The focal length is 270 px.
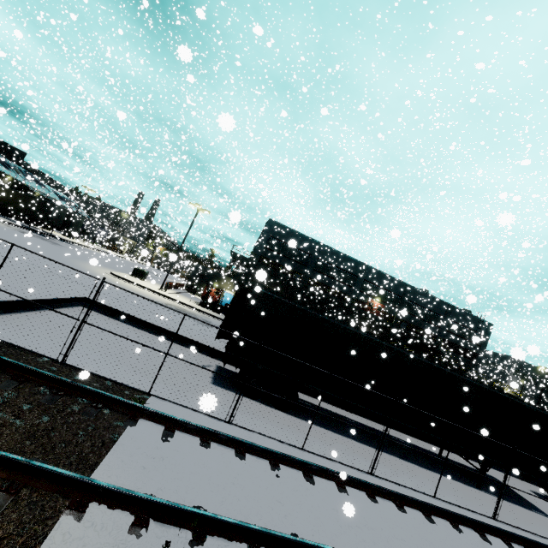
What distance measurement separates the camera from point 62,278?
48.0 feet

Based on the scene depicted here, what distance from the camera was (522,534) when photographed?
757 centimetres

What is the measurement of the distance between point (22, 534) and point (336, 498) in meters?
4.96

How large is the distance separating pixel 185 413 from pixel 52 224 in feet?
137

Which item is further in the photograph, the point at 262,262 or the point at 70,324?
the point at 262,262

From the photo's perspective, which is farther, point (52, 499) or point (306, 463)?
point (306, 463)

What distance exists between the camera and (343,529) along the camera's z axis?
4641 mm

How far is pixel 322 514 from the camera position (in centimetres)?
479

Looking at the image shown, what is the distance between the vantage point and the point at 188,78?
4969mm

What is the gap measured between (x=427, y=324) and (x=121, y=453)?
48.1 m

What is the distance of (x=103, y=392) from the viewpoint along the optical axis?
17.1 feet

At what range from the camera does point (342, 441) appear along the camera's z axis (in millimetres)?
9992

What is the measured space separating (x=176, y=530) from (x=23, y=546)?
1488mm

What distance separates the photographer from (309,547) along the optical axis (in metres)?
3.74

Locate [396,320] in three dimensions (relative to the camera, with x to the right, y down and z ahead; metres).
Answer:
(19.17, 7.28, 42.75)

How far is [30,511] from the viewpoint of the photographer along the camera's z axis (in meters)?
2.89

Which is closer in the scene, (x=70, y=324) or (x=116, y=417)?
(x=116, y=417)

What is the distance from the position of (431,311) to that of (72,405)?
48742 millimetres

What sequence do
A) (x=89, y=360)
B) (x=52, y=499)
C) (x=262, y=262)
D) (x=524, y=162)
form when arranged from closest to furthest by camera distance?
(x=52, y=499)
(x=524, y=162)
(x=89, y=360)
(x=262, y=262)

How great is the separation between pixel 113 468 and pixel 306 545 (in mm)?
2853

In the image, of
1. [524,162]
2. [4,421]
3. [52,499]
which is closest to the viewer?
[52,499]

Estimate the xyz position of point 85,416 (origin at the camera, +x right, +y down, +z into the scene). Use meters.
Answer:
(-3.24, 2.45, 4.70)

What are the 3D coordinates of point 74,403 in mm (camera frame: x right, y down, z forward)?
(-3580, 2323, 4906)
